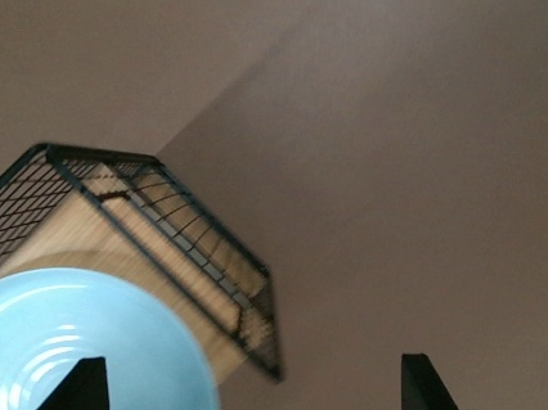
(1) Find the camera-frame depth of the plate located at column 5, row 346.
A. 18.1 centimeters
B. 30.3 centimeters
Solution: B
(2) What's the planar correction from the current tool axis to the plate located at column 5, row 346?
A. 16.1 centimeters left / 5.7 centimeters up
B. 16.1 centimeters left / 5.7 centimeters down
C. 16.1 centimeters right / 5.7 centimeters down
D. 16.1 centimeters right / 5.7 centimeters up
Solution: B
